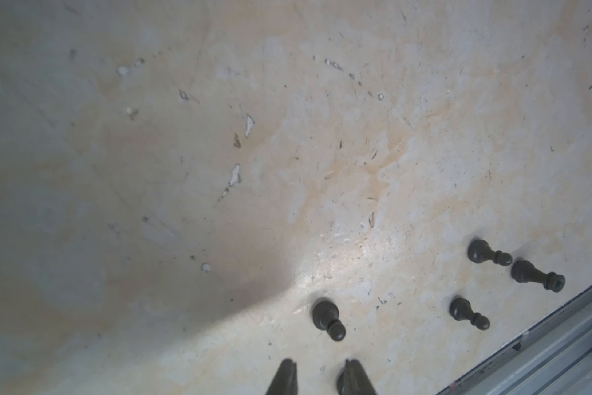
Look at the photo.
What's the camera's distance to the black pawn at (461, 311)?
6.6in
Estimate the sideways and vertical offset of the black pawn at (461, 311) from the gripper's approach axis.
Right 4.1in, down 1.5in
